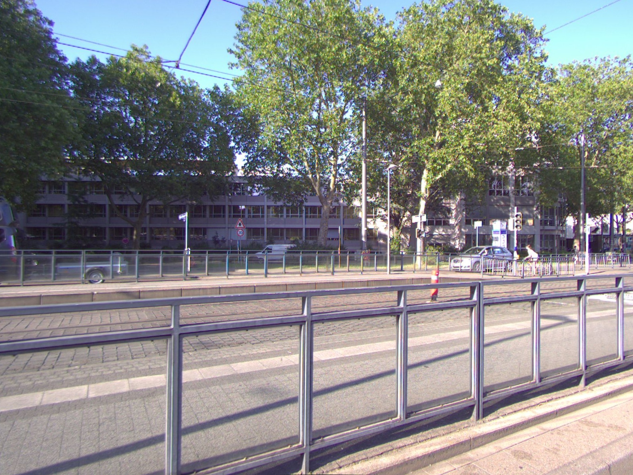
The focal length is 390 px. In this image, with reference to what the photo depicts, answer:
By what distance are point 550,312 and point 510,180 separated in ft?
179

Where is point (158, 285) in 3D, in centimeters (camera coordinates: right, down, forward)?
(-412, 119, 1027)

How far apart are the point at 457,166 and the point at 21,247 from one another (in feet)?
96.6

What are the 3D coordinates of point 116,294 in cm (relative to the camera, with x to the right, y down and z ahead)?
(-484, 132, 957)

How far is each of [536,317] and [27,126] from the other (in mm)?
24303

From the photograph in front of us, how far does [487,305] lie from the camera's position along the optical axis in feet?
31.5

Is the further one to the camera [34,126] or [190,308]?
[34,126]

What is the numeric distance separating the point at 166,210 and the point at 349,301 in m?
51.0

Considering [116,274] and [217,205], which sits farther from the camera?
[217,205]

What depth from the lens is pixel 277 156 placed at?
3267cm

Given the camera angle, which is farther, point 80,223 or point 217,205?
point 217,205

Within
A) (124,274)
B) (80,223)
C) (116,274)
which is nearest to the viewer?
(116,274)

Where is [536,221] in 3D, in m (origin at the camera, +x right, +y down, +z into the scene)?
(31.54, -2.19, 55.00)

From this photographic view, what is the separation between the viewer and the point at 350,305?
9285 mm

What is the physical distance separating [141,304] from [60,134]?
55.3 feet

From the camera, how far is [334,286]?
12483mm

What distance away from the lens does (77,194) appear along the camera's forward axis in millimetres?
52453

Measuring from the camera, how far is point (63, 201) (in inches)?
2160

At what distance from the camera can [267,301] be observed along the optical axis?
32.1ft

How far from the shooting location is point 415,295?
11035mm

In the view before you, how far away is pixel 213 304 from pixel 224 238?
47.6 meters

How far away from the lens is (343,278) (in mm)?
12735

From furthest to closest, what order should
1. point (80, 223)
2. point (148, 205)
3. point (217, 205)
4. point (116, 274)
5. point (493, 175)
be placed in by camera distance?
point (217, 205) > point (148, 205) > point (80, 223) > point (493, 175) > point (116, 274)
